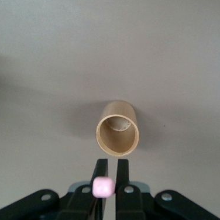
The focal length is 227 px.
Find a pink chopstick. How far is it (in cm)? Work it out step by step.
Position in the image: (102, 187)
Edges: (92, 187), (114, 187)
Size in the image = 114 − 92 = 22 px
True size ≈ 1.2 cm
Depth = focal length × true size ÷ size in the image = 227 × 1.2 ÷ 22 = 12.4 cm
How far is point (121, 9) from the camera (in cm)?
48.8
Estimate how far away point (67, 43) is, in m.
0.499
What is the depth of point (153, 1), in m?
0.486
